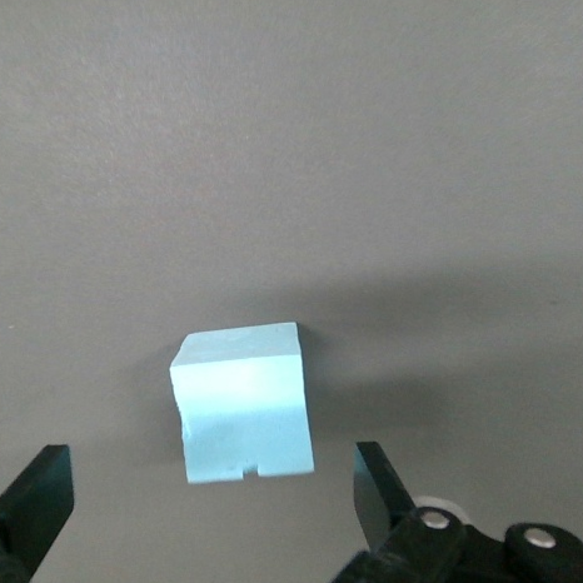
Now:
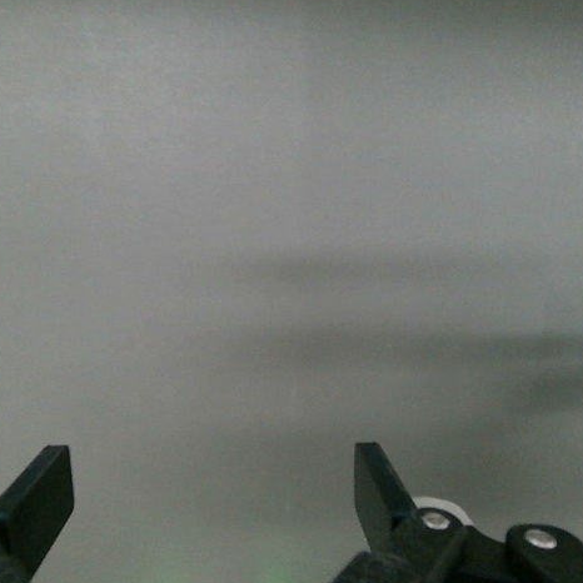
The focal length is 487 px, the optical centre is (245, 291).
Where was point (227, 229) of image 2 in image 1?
[283, 222]
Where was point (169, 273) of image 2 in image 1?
[186, 324]
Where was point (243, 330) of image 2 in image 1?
[344, 415]
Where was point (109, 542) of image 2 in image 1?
out of view
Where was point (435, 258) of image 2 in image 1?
out of view
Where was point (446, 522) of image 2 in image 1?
on the gripper
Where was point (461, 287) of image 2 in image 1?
out of view
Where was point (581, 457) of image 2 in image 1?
out of view
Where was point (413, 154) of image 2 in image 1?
out of view
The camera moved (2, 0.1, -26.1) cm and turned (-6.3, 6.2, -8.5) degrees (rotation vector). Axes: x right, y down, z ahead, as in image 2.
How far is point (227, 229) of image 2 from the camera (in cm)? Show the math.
In image 1: (283, 222)
Lens distortion: small
Corrected for the turn = (283, 222) rotated by (6.3, -6.2, 8.5) degrees = (245, 169)
Disparity in y = 169 - 229 = -60 px
Pixels from centre = 169 - 291 = -122 px
Depth = (focal length * move down - pixels from centre * move ahead) / disparity = (487 * 0.1 - (-122) * (-26.1)) / (-60) = (48.7 - 3184.2) / (-60) = -3135.5 / (-60) = 52.3 cm
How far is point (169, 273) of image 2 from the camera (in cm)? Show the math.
In image 1: (186, 324)
Lens distortion: small
Corrected for the turn = (186, 324) rotated by (6.3, -6.2, 8.5) degrees = (131, 257)
Disparity in x = 131 - 169 = -38 px
Pixels from centre = 131 - 245 = -114 px
Depth = (focal length * move right - pixels from centre * move ahead) / disparity = (487 * 2 - (-114) * (-26.1)) / (-38) = (974 - 2975.4) / (-38) = -2001.4 / (-38) = 52.7 cm
